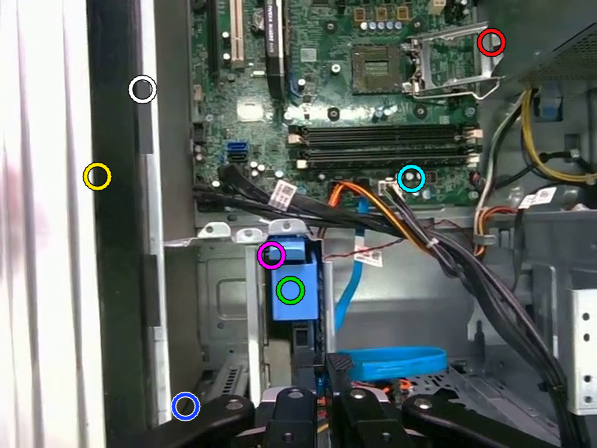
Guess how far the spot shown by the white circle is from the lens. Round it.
Around 16 cm
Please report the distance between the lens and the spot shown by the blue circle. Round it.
Around 24 cm
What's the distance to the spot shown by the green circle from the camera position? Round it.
Around 18 cm
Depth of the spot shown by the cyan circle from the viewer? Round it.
Around 31 cm
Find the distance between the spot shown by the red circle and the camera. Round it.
Around 30 cm
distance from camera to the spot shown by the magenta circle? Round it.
Around 17 cm
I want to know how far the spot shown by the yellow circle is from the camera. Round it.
Around 16 cm
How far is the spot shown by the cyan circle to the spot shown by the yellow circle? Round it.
Around 24 cm
